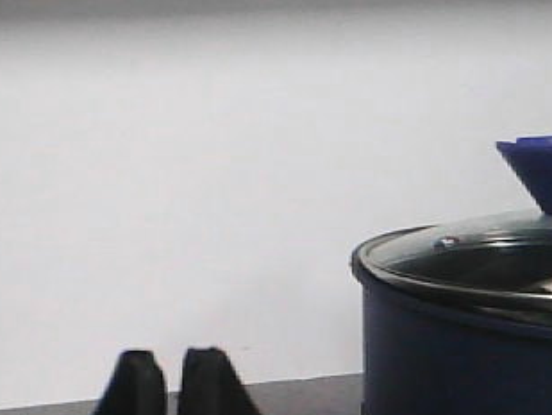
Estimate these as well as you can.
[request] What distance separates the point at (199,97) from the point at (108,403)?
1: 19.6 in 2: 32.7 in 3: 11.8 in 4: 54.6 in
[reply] 1
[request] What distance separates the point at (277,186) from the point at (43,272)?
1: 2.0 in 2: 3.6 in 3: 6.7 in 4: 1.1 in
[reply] 3
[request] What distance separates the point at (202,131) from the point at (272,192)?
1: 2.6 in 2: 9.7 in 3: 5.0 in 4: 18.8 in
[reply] 1
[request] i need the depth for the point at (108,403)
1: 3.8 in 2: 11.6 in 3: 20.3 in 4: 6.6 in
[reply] 1
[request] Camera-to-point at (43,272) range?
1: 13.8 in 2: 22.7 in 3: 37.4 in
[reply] 2
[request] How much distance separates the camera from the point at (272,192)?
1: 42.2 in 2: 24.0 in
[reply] 2
